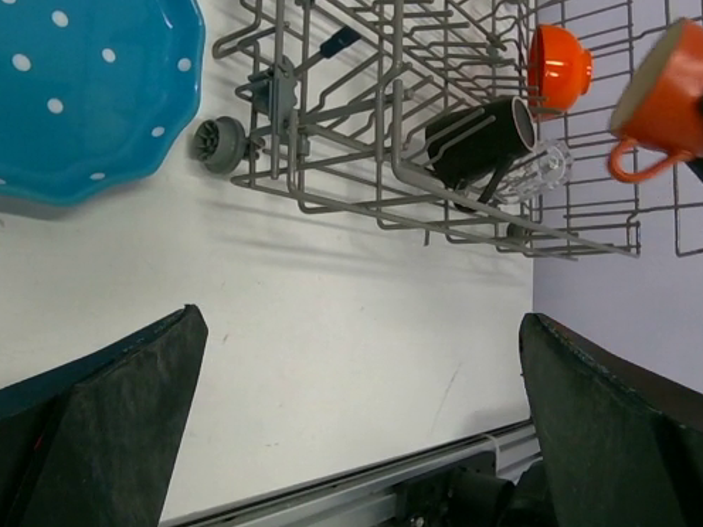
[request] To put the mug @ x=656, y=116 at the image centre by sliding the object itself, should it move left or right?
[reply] Left
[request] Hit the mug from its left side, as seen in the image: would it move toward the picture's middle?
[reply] No
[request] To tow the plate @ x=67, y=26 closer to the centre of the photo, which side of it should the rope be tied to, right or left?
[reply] Right
